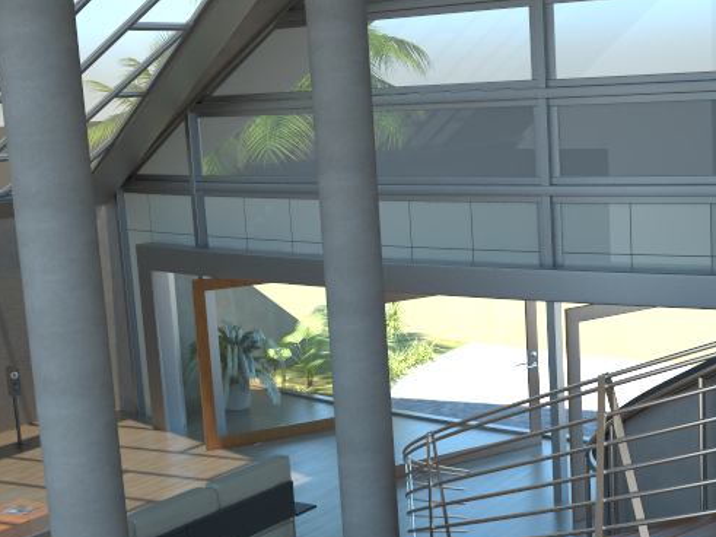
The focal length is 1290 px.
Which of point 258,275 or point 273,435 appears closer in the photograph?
point 258,275

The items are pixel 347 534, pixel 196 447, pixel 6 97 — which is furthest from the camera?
pixel 196 447

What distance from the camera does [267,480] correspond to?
10823 mm

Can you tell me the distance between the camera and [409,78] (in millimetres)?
12708

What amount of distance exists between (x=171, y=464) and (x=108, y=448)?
7.99m

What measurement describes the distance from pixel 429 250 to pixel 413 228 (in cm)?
28

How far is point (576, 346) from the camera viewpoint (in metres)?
11.4

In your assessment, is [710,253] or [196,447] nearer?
[710,253]

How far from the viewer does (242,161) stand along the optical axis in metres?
14.6

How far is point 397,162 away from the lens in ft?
42.5

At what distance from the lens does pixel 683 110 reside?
10974mm

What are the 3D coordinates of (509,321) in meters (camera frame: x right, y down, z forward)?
(1.64, 0.57, 13.86)

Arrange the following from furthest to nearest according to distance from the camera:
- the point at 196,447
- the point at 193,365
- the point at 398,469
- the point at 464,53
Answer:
the point at 193,365
the point at 196,447
the point at 398,469
the point at 464,53

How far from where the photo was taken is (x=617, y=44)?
11.2m

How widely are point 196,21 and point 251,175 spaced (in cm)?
219

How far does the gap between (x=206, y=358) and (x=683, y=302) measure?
6009mm

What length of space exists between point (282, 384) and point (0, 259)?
3.98m

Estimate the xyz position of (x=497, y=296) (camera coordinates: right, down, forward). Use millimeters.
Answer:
(1309, 265, 12028)

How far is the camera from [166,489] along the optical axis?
13566 millimetres

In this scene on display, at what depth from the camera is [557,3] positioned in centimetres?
1154

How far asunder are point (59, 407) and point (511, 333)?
799 centimetres

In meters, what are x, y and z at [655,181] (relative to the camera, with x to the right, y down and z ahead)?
(2.60, -0.76, 11.18)

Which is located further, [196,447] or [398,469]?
[196,447]
